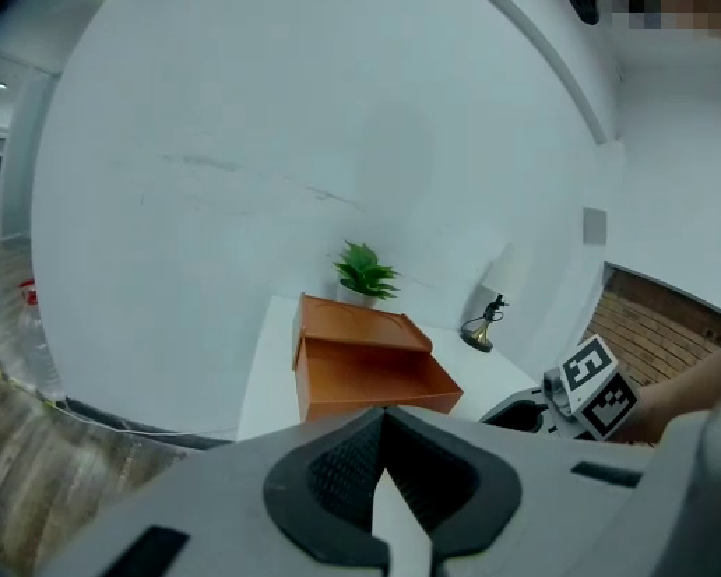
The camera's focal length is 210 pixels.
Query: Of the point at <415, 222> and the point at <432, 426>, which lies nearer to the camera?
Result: The point at <432, 426>
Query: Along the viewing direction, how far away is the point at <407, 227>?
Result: About 592 mm
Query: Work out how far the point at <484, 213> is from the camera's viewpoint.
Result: About 643 mm
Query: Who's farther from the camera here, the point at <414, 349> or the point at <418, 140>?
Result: The point at <418, 140>
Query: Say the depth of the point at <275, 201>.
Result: About 486 mm
